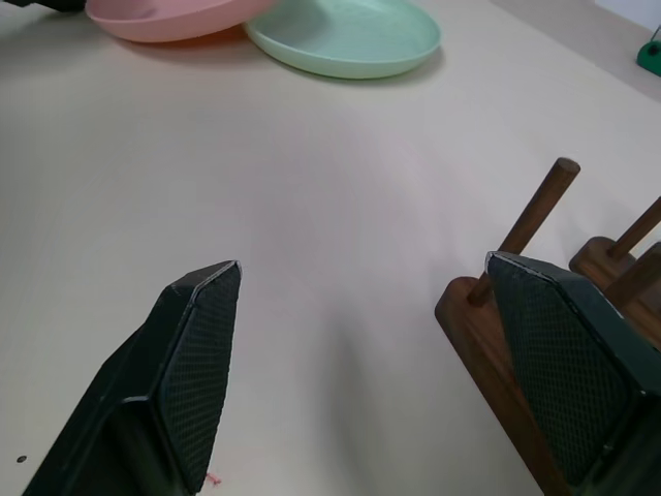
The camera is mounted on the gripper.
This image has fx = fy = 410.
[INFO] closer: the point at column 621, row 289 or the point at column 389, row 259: The point at column 621, row 289
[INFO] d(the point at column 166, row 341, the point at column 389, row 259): 0.165 m
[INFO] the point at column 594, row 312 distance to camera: 0.067 m
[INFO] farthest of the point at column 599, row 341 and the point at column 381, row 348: The point at column 381, row 348
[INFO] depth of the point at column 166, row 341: 0.064 m
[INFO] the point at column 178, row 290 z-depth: 0.075 m
